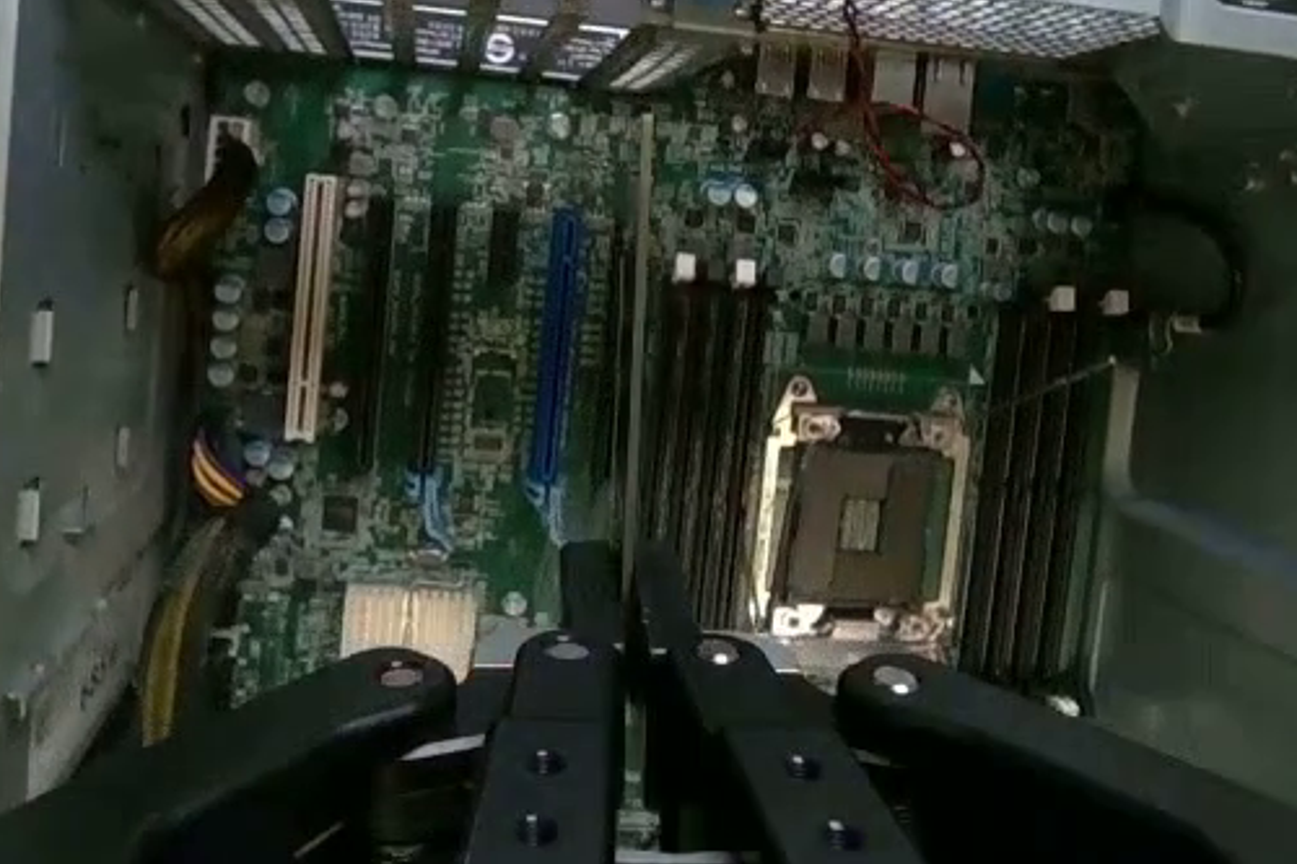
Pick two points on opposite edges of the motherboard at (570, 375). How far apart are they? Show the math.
True size ~ 27.9 cm
Edges: (200, 379), (991, 371)
Apparent size = sqrt((991 - 200)**2 + (379 - 371)**2) = 791 px
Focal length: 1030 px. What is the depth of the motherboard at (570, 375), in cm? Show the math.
Distance from the camera = focal length * true size / apparent size = 1030 * 27.9 / 791 = 36.3 cm
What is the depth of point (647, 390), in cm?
35.4
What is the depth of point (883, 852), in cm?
7.2
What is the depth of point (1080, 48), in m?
0.301
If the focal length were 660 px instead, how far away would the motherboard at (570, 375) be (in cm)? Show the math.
Distance from the camera = focal length * true size / apparent size = 660 * 27.9 / 791 = 23.3 cm
